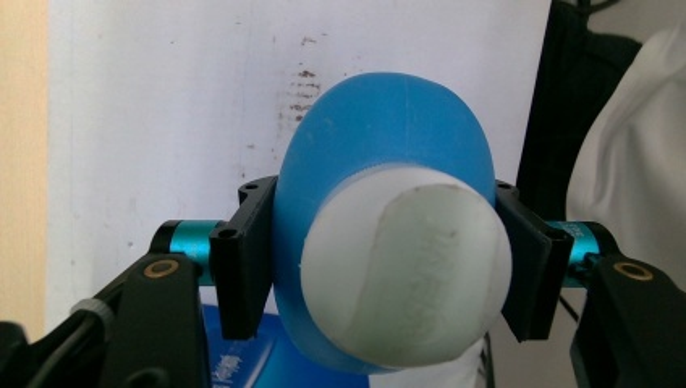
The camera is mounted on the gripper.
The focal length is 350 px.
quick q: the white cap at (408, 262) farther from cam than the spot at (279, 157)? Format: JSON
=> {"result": false}
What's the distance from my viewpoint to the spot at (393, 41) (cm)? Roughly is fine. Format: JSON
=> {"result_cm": 36}
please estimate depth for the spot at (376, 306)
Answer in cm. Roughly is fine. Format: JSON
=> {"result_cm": 6}
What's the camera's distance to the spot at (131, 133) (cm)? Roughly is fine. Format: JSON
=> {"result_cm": 37}
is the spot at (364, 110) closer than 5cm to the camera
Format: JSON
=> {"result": false}
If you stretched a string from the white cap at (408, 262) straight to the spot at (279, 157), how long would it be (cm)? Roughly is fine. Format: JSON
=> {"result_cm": 33}
